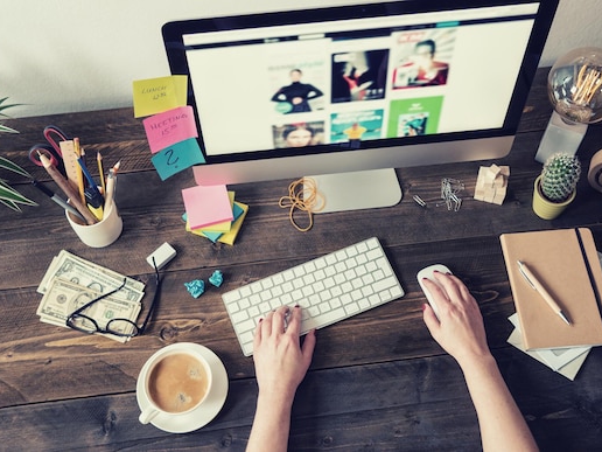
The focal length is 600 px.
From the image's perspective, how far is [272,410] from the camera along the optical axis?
99cm

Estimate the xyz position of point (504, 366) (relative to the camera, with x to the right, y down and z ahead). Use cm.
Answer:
(36, 25, 105)

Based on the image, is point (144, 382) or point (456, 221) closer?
point (144, 382)

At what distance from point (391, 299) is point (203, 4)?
0.71 m

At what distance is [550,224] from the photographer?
3.91 ft

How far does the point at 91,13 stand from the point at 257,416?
0.86 m

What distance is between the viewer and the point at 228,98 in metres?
0.98

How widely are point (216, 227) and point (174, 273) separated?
122 mm

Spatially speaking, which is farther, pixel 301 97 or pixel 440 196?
pixel 440 196

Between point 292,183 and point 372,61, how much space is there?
0.38m

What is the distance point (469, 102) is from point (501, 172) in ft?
0.73

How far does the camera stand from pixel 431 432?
100 cm

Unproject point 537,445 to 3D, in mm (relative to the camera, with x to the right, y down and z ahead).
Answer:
(379, 352, 965)

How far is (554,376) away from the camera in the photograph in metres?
1.04

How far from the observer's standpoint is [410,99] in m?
1.01

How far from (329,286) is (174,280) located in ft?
0.99

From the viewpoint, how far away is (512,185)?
124 centimetres

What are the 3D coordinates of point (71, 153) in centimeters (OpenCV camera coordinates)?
(-43, -14, 112)

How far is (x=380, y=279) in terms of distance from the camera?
113cm

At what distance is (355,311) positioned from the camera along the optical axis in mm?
1103
